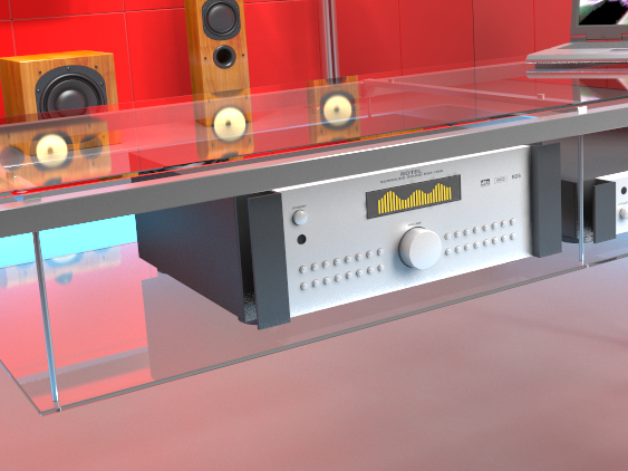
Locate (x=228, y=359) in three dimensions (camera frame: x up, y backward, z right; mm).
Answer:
(-126, -1021, -87)

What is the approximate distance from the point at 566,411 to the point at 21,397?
1152 mm

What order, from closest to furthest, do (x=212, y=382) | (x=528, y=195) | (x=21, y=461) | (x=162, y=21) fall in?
(x=528, y=195)
(x=21, y=461)
(x=212, y=382)
(x=162, y=21)

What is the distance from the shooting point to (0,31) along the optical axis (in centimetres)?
420

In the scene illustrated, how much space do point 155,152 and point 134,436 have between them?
1082 millimetres

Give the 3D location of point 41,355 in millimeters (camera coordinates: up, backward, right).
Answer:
(-126, -1070, -288)

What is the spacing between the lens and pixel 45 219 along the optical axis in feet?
2.90

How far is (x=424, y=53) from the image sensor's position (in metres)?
5.31

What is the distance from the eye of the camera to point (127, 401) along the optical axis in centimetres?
214

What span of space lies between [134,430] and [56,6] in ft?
9.15

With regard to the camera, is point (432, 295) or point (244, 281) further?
point (432, 295)

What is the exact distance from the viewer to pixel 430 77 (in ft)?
5.09

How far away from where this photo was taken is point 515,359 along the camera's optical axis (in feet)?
7.23

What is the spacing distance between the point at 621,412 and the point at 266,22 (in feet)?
10.8

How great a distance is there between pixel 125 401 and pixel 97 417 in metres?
0.09

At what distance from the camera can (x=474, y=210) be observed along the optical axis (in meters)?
1.18

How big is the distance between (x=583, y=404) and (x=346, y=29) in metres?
3.39

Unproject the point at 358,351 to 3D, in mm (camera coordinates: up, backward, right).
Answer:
(-267, -2318, 104)

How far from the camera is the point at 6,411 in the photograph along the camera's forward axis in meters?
2.13

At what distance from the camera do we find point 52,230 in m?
3.67

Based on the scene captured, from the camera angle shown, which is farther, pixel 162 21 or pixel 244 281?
pixel 162 21

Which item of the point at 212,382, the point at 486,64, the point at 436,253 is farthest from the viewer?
the point at 212,382

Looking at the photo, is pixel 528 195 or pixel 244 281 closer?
pixel 244 281
